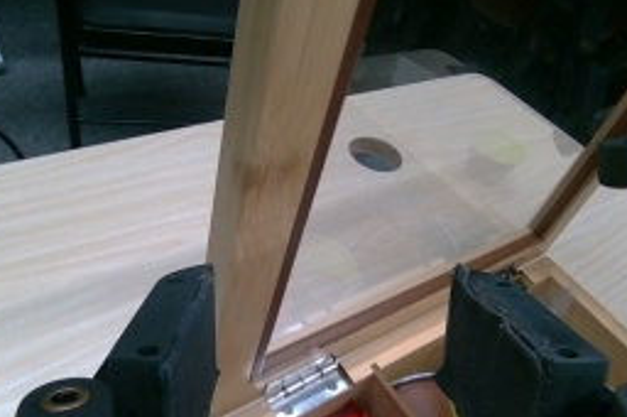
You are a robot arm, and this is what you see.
(1) Exceeds 4 cm in width: the hinge seen at (295,393)?
Solution: nope
